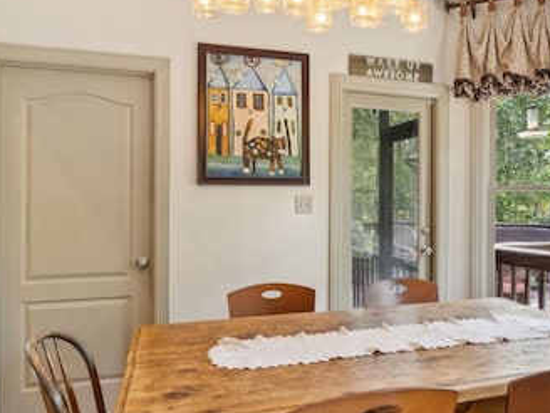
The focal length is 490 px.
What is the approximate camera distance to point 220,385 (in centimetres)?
144

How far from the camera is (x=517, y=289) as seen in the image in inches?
152

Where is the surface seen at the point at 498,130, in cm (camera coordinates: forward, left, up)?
(349, -167, 57)

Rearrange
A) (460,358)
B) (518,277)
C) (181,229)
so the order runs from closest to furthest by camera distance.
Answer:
1. (460,358)
2. (181,229)
3. (518,277)

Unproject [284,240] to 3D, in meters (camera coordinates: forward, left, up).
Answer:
(3.20, -0.07, -0.22)

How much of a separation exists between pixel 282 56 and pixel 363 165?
3.07 ft

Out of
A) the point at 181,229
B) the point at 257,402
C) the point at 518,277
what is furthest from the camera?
the point at 518,277

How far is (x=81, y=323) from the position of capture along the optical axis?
9.98 feet

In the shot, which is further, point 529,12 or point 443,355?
point 529,12

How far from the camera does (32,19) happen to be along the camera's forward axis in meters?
2.85

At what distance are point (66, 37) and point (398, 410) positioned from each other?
266cm

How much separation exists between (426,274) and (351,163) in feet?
3.30

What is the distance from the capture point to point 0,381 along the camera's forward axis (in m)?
2.95

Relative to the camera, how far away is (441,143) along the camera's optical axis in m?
3.47

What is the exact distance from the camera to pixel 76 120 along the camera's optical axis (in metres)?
3.00

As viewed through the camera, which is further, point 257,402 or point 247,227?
point 247,227

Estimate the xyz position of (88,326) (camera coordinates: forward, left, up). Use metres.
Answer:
(3.05, 1.08, -0.70)

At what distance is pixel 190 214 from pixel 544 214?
245 centimetres

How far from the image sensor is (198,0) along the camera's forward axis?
5.75ft

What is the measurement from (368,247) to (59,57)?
2.26m

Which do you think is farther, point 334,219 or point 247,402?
point 334,219

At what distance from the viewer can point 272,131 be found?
3134 mm

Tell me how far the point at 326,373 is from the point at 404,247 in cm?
223
